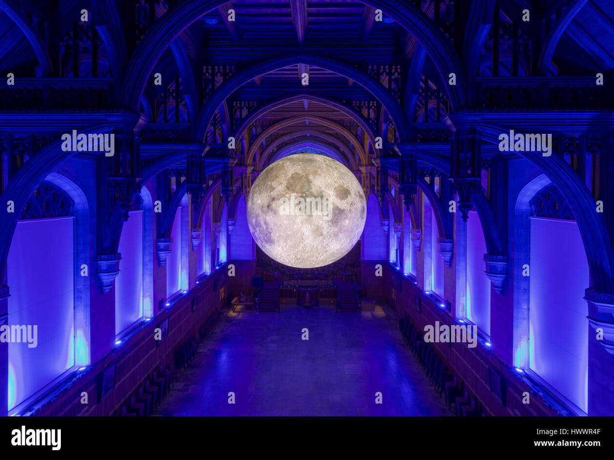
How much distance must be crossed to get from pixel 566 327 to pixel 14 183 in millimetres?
9183

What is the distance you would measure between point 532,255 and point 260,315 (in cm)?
1499

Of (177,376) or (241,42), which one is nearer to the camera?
(241,42)

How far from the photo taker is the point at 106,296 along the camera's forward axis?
33.6ft

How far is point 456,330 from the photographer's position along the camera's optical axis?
41.5 feet

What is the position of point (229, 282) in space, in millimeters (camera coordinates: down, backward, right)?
(3175, -26643, -4640)

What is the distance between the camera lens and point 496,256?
9.46 meters

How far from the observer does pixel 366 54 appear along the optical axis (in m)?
10.6

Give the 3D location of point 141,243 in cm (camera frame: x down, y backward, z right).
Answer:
(42, -1331, -498)

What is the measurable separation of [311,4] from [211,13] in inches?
83.1

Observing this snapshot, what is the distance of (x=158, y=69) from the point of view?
10.3 metres

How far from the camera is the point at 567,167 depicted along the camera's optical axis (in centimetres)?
628

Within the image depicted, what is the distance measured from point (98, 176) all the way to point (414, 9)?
7.13m

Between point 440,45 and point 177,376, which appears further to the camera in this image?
point 177,376

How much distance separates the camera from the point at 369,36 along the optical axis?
10301mm

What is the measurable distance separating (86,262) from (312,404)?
21.9 feet

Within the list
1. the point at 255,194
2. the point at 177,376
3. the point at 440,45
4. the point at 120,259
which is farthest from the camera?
the point at 177,376

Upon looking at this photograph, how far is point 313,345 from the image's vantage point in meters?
16.9

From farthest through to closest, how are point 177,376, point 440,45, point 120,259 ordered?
point 177,376 → point 120,259 → point 440,45

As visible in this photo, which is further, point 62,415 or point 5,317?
point 62,415

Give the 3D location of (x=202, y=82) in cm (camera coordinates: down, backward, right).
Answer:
(-352, -1052, -249)

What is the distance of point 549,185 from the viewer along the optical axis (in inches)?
328

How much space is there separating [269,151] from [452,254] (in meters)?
12.9
